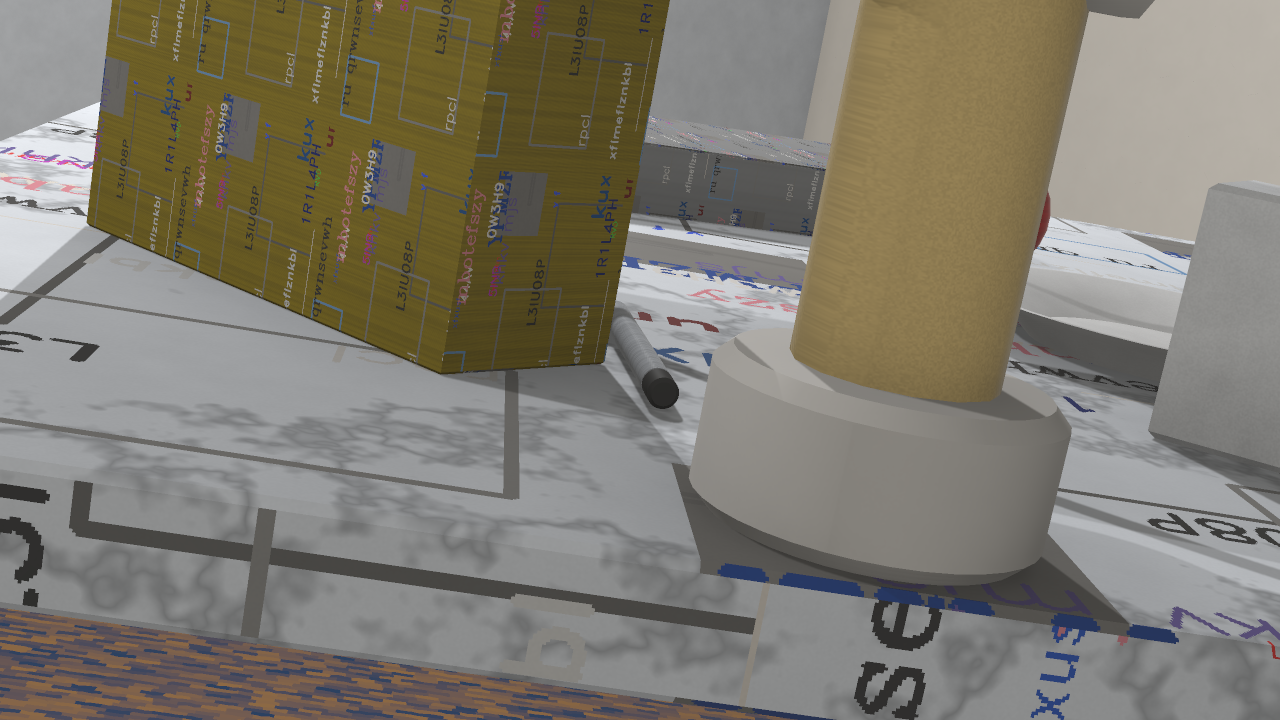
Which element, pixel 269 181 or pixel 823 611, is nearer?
pixel 823 611

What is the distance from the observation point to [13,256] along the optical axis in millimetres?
498

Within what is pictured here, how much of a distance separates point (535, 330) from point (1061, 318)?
0.303 m

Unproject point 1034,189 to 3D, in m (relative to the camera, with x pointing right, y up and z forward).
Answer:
(0.079, 0.034, 0.361)

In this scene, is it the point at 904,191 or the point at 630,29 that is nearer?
the point at 904,191

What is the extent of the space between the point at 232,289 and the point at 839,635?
23.1 cm

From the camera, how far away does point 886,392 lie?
36.1cm

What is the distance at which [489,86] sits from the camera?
1.437 ft

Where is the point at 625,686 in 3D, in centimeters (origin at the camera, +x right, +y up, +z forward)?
(-0.3, -6.4, 35.1)

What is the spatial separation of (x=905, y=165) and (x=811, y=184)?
484mm

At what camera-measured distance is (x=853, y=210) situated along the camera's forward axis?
36.2cm

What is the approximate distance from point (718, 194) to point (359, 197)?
1.210 ft

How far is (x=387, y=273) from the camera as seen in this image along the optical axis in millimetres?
465

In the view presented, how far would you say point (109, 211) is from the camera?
54.9 centimetres

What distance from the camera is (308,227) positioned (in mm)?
485

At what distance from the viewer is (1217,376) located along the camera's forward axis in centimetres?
52.4

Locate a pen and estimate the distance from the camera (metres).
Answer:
(643, 359), 0.479 metres

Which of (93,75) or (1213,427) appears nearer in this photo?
(1213,427)
